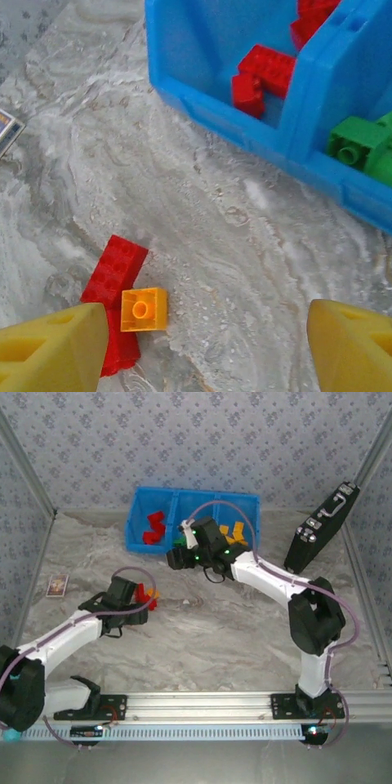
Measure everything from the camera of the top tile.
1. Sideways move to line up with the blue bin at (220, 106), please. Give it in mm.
About 12mm to the right.
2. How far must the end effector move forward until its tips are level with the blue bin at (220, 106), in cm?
19.2cm from the fingertips.
